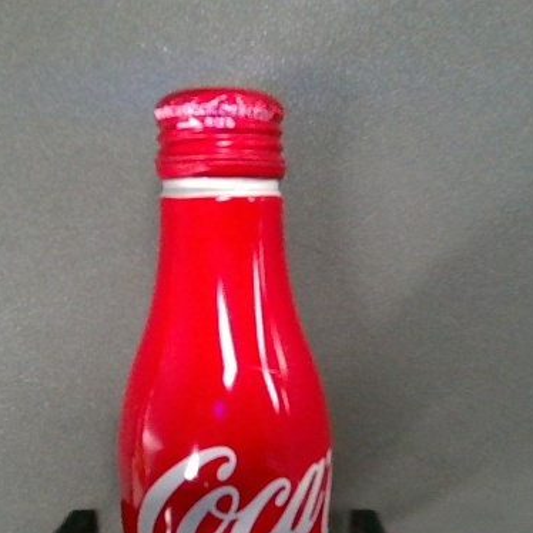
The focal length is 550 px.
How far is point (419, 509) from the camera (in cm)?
16.6
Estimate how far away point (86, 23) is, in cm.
13.5
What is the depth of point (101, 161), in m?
0.142
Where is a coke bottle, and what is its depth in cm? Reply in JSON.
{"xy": [224, 439], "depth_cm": 10.8}
